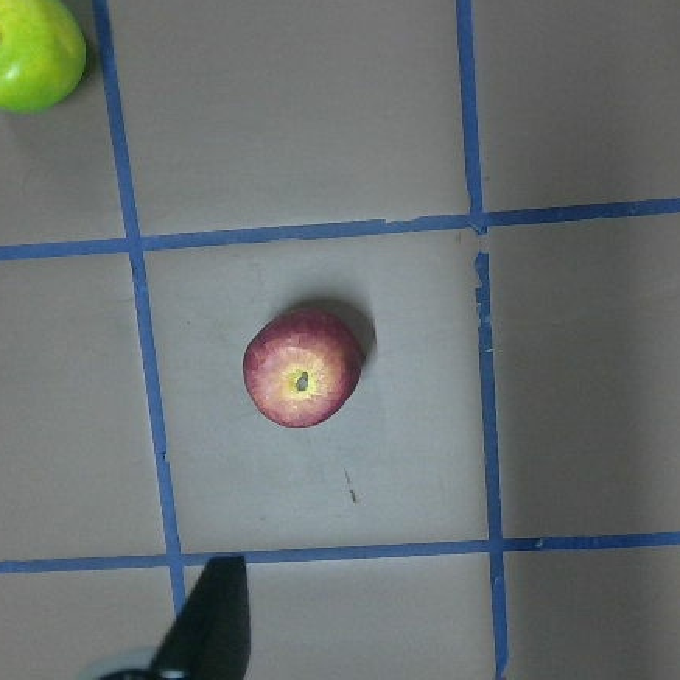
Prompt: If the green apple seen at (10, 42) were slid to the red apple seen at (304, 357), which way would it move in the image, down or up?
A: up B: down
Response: B

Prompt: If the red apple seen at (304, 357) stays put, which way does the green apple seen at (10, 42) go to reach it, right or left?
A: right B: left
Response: A

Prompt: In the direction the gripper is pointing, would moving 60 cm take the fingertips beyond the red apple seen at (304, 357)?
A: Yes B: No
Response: A

